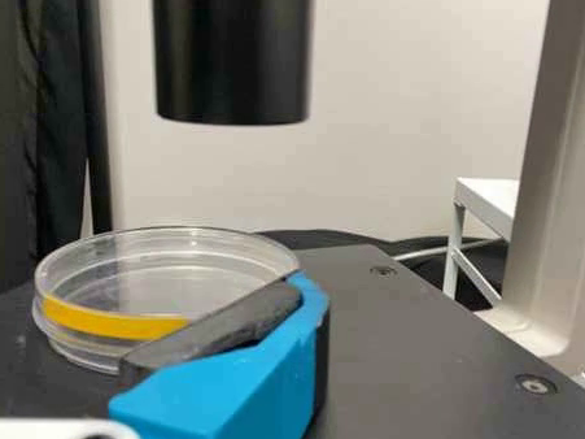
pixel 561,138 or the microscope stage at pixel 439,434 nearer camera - the microscope stage at pixel 439,434
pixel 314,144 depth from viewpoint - 0.922m
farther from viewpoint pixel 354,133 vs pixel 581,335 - pixel 354,133
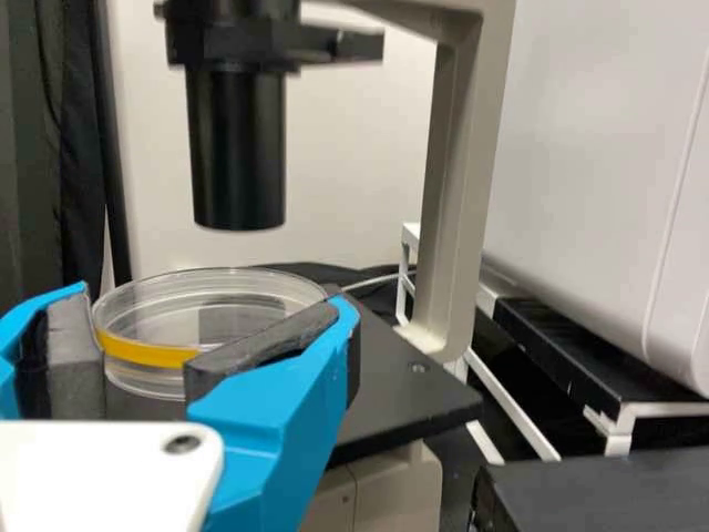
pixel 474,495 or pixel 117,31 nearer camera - pixel 474,495
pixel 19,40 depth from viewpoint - 0.804m
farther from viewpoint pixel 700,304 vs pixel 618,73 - pixel 618,73
